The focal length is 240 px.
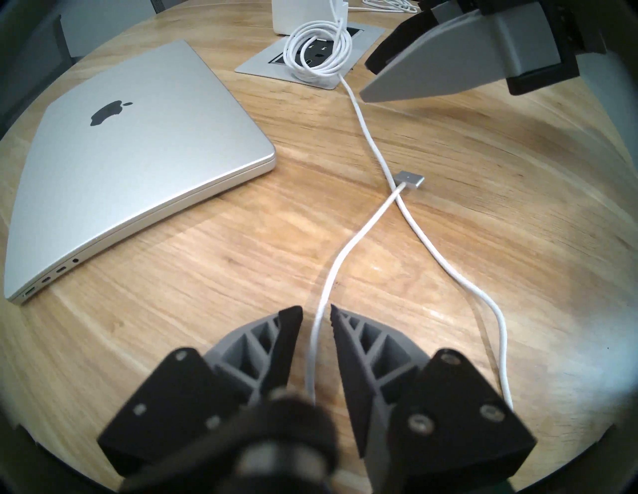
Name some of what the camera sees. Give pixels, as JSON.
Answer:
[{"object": "charging cable", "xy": [349, 245]}]

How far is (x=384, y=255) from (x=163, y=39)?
51.4 centimetres

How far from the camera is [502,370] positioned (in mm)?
108

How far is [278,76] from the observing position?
240 mm

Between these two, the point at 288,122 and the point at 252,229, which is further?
the point at 288,122

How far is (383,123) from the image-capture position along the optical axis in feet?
0.67

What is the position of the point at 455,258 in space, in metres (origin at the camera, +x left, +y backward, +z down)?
(-0.084, -0.142, 0.008)

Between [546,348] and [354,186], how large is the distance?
0.16 m

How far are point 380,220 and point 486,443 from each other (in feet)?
0.41

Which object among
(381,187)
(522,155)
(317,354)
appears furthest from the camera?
(522,155)

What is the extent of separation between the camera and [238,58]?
10.54 inches

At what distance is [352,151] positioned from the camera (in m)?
0.18

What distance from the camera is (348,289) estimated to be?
132 millimetres

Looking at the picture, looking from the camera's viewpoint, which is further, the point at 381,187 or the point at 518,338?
the point at 381,187

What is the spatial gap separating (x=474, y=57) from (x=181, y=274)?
16.9 cm

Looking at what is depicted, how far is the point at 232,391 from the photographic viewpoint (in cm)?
6.3

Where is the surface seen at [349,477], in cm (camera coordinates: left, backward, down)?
(-1.4, -8.9, 10.2)

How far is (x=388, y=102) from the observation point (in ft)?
0.72
